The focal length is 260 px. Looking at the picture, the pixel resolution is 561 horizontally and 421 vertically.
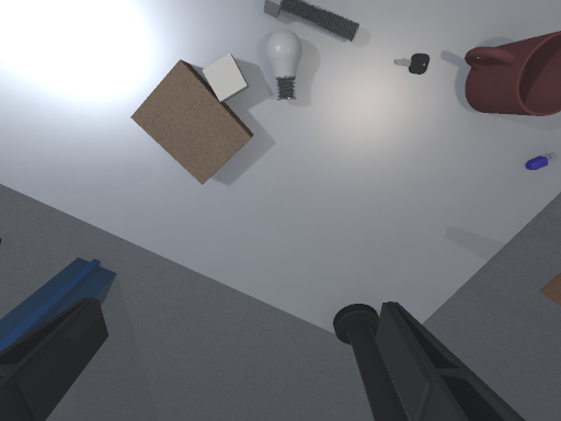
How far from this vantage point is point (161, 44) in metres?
0.329

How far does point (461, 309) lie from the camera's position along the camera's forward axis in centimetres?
175.1

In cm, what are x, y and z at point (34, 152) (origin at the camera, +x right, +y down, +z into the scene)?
(-35.5, -8.3, 37.7)

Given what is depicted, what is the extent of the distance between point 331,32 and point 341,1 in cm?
3.3

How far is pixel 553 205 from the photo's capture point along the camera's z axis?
146.8cm

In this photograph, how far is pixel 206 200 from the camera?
41.1 centimetres

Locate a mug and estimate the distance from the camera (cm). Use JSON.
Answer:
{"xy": [503, 78], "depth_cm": 29.6}

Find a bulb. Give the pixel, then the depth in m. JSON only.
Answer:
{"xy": [284, 60], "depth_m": 0.305}

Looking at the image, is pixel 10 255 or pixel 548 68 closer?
pixel 548 68

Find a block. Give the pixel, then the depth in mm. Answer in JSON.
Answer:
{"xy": [226, 78], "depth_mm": 311}

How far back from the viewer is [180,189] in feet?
1.323

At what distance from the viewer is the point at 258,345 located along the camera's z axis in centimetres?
183.8

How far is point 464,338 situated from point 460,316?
0.722ft

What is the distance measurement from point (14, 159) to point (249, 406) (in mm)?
2379

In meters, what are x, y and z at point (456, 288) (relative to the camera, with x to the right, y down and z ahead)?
(0.331, 0.147, 0.491)

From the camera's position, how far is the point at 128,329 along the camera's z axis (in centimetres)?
175.2

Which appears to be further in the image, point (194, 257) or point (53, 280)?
point (53, 280)

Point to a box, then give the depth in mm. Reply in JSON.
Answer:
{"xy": [192, 122], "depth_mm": 328}

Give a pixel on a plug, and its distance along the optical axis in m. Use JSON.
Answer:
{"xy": [540, 161], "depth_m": 0.385}

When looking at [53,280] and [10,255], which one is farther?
[10,255]

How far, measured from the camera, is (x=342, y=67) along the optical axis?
0.344m

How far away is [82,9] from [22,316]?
1.403 metres

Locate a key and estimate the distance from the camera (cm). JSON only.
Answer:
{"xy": [415, 63], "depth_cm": 34.1}
